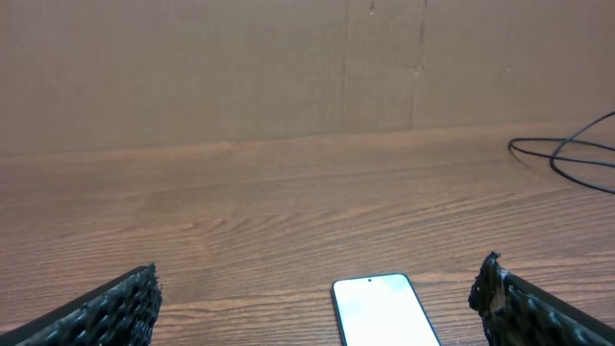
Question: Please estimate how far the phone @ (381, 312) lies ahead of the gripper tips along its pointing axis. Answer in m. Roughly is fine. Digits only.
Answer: 0.12

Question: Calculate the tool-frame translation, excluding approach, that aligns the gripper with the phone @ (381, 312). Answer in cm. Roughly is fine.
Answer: 6 right; 15 down

